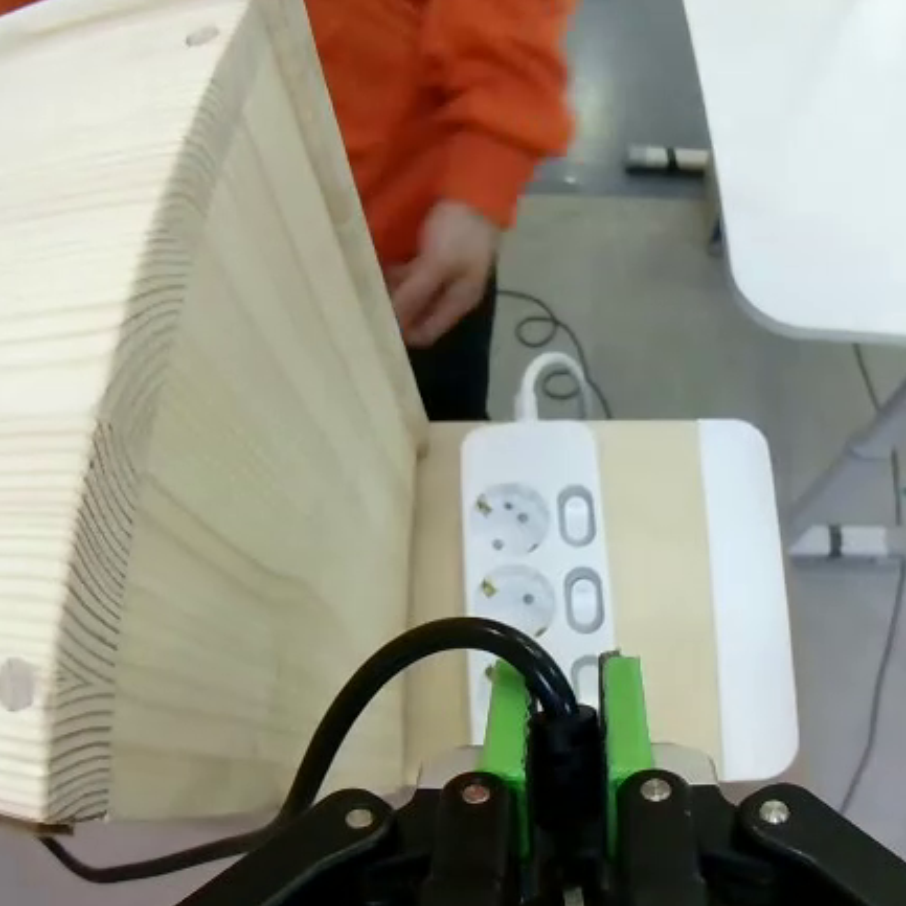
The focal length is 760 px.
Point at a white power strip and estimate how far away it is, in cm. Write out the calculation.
Pixel: (534, 526)
Endpoints: (466, 571), (605, 559)
Apparent size = sqrt((605 - 466)^2 + (571 - 559)^2) = 140 px
Real size ≈ 6.8 cm
Distance = focal length * real size / apparent size = 760 * 6.8 / 140 = 36.9 cm
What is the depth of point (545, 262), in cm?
160.8
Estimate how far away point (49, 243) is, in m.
0.117
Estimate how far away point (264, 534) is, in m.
0.184
